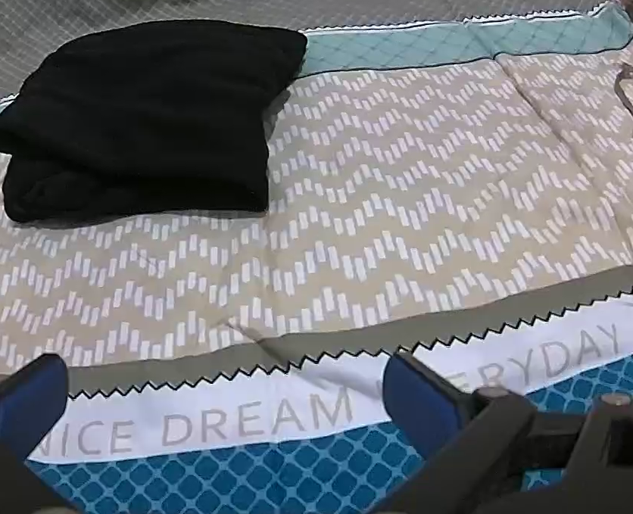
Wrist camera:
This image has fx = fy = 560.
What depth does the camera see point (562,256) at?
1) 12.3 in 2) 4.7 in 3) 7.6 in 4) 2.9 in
1) 12.3 in

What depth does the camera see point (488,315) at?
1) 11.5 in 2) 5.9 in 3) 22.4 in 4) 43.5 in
1) 11.5 in

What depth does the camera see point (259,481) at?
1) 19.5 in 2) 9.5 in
2) 9.5 in

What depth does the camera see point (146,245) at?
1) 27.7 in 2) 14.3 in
2) 14.3 in

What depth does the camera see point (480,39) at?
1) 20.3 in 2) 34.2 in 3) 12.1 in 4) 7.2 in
1) 20.3 in

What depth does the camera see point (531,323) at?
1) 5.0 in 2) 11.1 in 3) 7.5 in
2) 11.1 in

